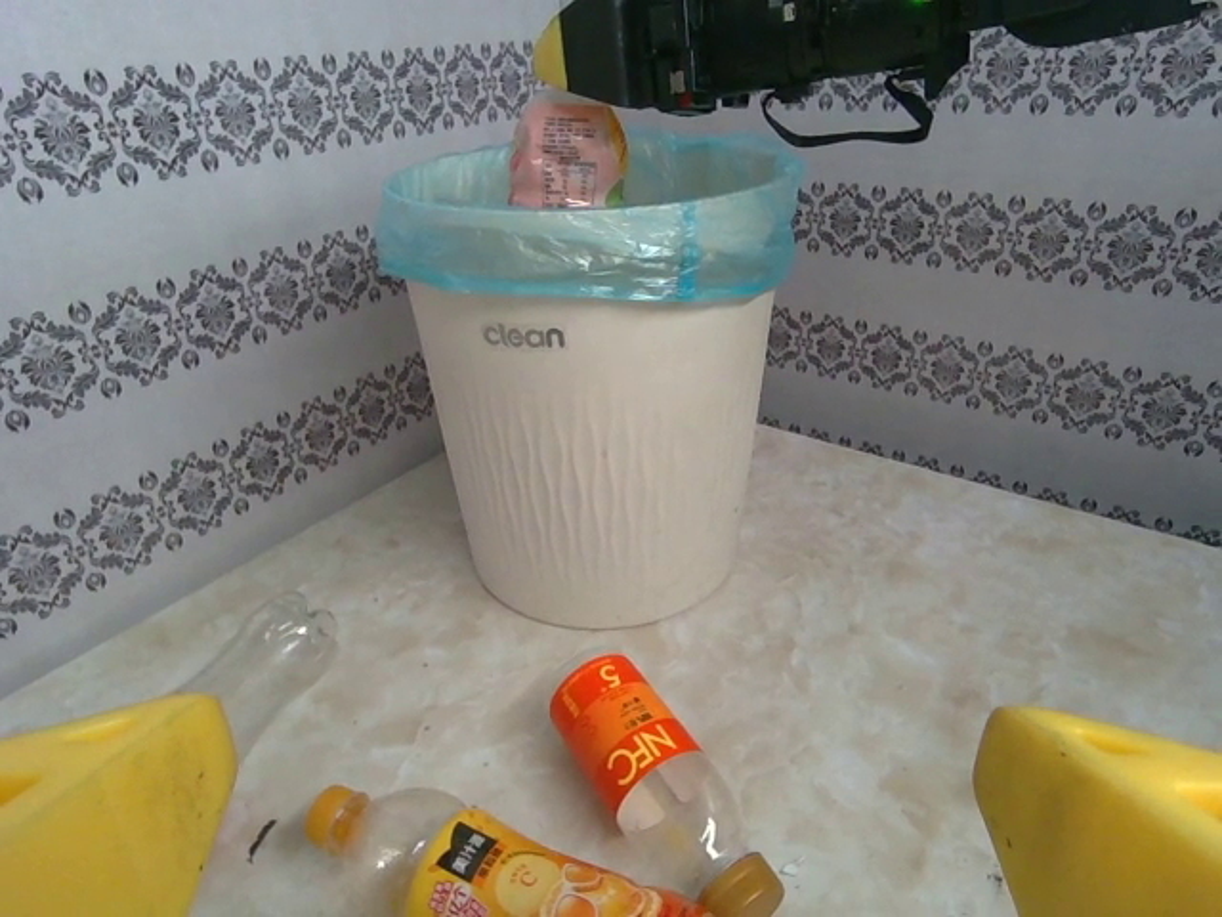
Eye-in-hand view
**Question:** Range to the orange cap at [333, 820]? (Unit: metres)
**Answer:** About 0.374 m.

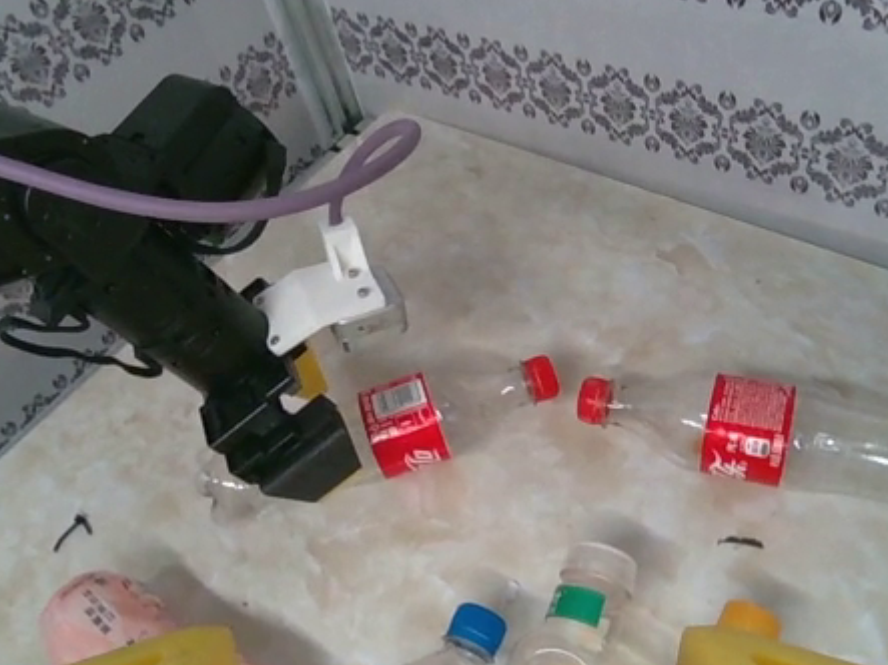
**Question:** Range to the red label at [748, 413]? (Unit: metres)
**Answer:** About 0.448 m.

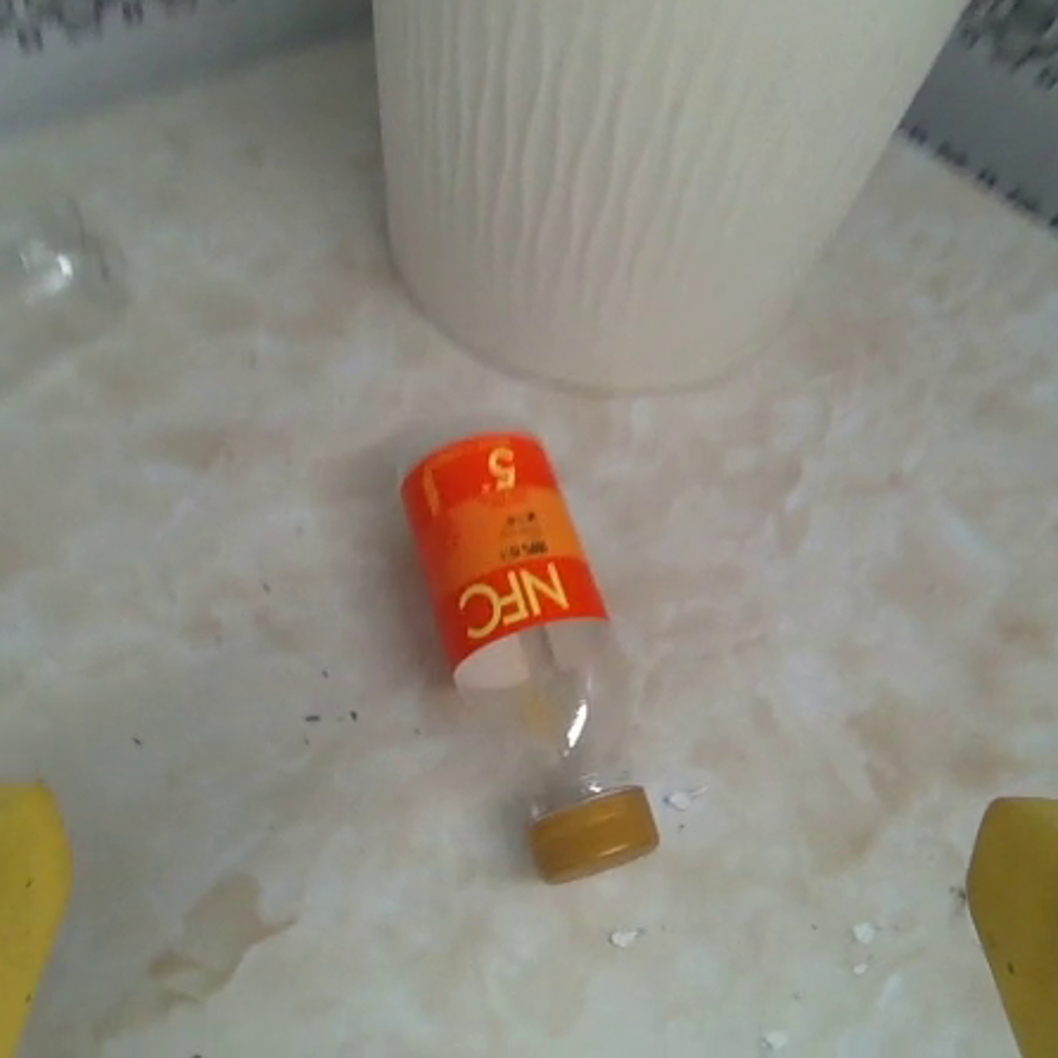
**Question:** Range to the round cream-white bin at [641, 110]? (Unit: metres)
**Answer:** About 0.315 m.

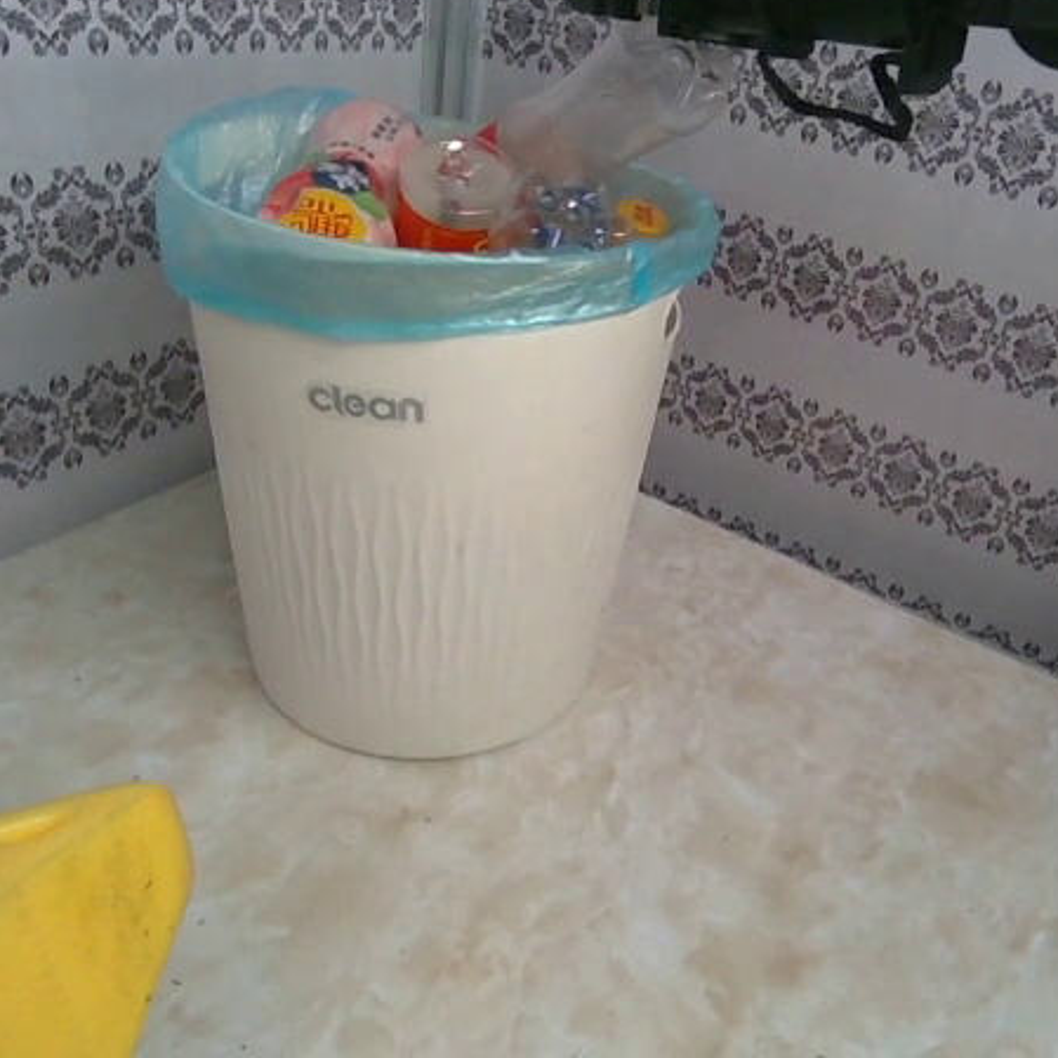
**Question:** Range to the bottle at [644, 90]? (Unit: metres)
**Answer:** About 0.423 m.

